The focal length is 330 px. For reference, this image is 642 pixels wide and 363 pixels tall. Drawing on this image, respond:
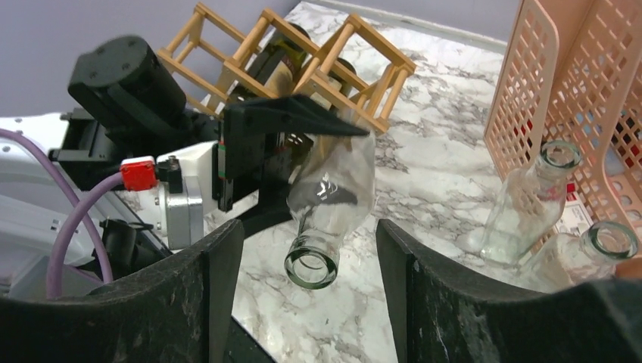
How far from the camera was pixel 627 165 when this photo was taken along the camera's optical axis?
0.475 metres

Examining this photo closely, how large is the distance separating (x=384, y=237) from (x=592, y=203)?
46.4cm

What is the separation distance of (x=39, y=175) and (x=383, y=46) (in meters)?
0.439

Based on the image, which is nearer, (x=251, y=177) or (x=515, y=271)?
(x=251, y=177)

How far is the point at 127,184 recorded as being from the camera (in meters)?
0.208

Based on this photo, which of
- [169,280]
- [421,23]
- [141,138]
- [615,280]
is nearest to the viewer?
[615,280]

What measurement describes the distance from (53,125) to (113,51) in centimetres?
12.2

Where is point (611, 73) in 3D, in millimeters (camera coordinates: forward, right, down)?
(368, 327, -125)

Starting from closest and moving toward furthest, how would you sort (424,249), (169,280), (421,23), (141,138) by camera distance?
(169,280) < (424,249) < (141,138) < (421,23)

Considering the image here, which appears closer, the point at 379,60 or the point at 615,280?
the point at 615,280

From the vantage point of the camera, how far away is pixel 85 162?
0.962ft

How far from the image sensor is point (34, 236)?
1.398 feet

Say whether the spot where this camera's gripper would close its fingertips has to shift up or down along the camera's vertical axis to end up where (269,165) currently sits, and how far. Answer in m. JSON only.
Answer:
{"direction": "up", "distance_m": 0.035}

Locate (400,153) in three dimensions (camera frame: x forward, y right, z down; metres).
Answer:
(0.608, 0.143, -0.056)

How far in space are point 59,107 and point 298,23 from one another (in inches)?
22.99

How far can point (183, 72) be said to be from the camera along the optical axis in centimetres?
55.4

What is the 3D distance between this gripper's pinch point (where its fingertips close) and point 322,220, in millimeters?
71

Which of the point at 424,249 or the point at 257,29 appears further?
the point at 257,29

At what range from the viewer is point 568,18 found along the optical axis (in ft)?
1.232

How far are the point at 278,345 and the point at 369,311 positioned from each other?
0.488 feet

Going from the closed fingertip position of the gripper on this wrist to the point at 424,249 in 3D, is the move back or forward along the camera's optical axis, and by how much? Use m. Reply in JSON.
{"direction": "back", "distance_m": 0.045}

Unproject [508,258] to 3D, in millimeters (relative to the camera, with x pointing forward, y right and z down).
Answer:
(441, 251, 101)

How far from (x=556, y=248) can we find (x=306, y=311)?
1.167 feet

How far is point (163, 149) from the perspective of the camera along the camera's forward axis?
0.285 m

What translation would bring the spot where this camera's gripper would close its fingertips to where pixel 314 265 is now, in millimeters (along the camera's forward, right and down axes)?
(43, 0, 29)

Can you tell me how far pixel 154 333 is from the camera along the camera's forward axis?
69 mm

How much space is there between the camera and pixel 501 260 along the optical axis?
0.461 m
